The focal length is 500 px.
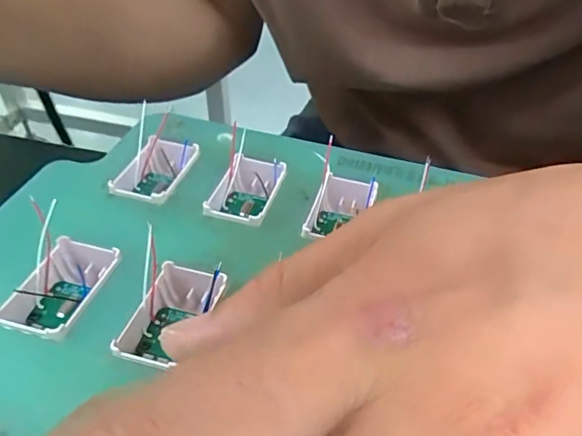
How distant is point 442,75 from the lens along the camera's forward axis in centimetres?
28.1

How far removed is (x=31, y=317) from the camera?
13.5 centimetres

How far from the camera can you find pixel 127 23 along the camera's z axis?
0.895 ft

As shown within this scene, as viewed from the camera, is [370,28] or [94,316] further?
[370,28]

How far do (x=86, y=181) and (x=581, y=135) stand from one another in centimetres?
27.7

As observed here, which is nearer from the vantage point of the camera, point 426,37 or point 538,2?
point 538,2

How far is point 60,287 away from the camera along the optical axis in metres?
0.143

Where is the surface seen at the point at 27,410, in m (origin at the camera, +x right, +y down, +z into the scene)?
(-0.057, 0.043, 0.107)

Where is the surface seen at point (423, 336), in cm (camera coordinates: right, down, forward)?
(1.8, 1.7, 6.6)

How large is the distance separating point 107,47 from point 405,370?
251mm

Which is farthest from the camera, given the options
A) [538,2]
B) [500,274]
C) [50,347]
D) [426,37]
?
[426,37]

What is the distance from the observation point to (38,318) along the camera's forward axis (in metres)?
0.135

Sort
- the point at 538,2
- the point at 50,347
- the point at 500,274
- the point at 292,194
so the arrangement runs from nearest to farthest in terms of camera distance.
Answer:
1. the point at 500,274
2. the point at 50,347
3. the point at 292,194
4. the point at 538,2

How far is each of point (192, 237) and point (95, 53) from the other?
0.155 m

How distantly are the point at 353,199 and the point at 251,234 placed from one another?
0.042m

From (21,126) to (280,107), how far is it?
1.100 metres

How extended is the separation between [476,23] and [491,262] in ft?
0.673

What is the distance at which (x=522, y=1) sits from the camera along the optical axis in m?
0.229

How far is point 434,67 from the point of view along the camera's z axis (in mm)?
278

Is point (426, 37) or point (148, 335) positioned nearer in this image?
point (148, 335)

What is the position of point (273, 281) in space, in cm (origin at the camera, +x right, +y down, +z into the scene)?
(-0.4, 1.5, 10.8)

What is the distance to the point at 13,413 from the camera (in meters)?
0.106

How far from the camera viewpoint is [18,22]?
0.740ft
